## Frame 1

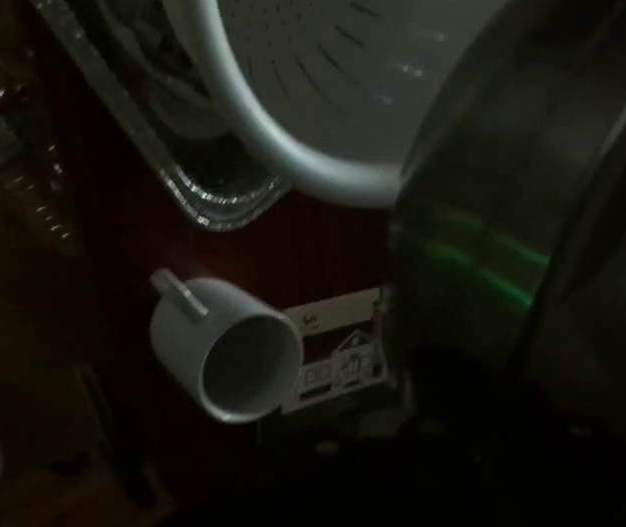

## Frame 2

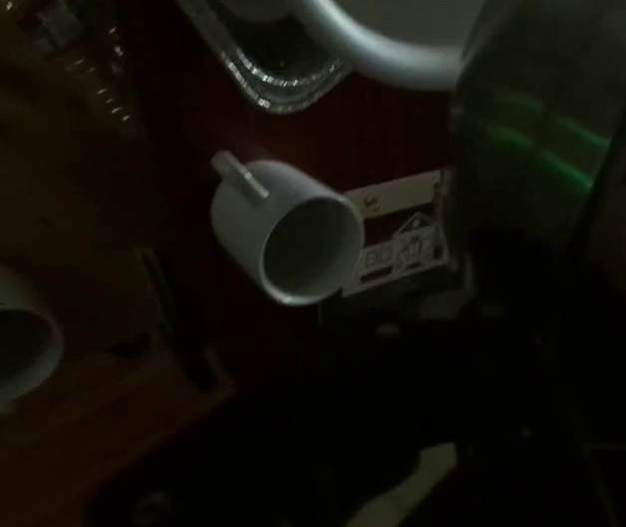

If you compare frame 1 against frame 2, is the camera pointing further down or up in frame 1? Up.
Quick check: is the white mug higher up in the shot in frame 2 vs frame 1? Yes.
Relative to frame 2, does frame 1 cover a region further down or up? Up.
